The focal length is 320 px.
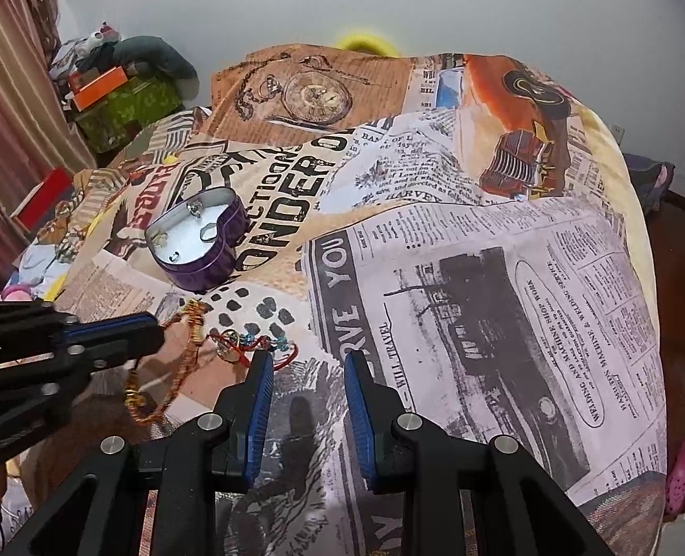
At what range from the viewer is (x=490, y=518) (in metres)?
0.054

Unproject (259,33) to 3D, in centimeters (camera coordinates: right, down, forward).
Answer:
(-34.1, -112.9, 112.9)

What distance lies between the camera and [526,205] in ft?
0.861

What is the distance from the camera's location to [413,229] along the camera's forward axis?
0.222 metres

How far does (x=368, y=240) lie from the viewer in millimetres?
220

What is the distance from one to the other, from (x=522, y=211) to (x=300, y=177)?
22.2cm

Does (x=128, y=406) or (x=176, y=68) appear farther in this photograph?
(x=176, y=68)

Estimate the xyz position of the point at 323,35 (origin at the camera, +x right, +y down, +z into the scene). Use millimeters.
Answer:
(-47, -1049, 1104)

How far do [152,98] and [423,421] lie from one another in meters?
1.813

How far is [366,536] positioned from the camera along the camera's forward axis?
0.097 meters

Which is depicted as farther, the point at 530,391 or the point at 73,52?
the point at 73,52

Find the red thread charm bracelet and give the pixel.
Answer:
(257,341)

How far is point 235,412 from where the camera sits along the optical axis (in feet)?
0.260

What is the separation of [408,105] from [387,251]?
1.534ft

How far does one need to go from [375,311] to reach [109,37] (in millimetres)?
1842

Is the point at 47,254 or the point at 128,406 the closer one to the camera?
the point at 128,406

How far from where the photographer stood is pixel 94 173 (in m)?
0.781

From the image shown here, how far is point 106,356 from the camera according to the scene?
0.116 m
